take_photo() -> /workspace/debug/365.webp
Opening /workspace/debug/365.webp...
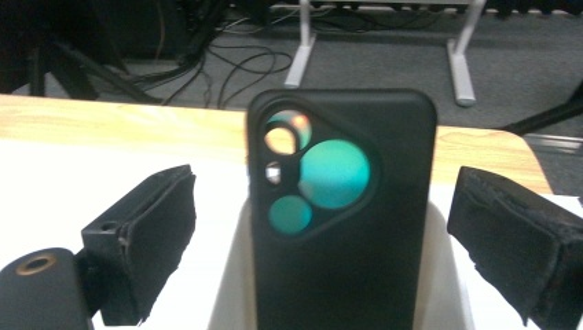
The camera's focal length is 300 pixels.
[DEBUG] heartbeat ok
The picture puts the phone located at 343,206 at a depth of 12.2 cm.
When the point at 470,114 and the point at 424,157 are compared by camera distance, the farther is the point at 470,114.
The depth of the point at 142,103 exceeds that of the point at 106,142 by 104.4 cm.
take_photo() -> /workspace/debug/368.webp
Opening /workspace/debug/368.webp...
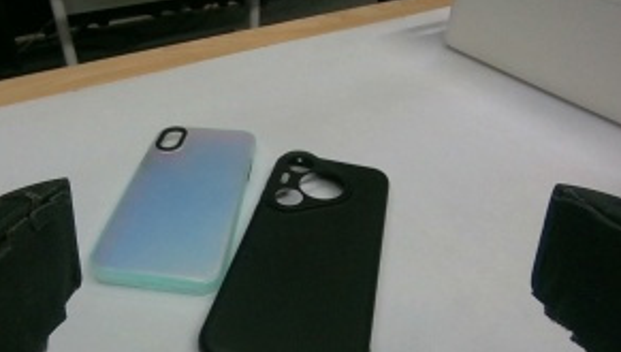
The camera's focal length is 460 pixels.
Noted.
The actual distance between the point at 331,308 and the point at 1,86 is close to 40.4 cm.
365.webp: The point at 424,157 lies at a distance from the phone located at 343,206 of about 3.7 cm.
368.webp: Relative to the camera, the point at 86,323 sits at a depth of 21.6 cm.
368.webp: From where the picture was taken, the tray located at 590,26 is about 40.0 cm away.
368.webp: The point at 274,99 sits 40.6 cm from the camera.
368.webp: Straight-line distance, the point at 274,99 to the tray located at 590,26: 26.3 cm.
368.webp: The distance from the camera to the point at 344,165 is 32.1 cm.
